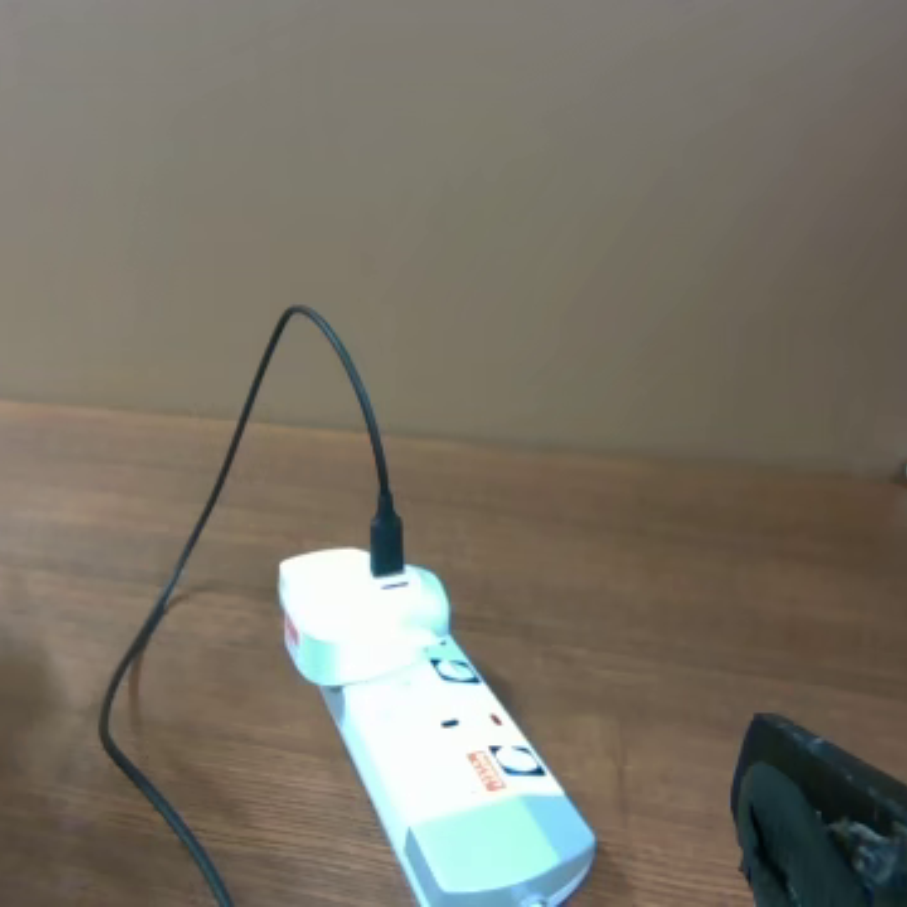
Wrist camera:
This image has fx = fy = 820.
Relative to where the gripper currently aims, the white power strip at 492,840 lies five centimetres right and seventeen centimetres down.
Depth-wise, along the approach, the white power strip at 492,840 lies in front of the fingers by thirteen centimetres.
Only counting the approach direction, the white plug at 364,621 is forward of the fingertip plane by twenty-one centimetres.
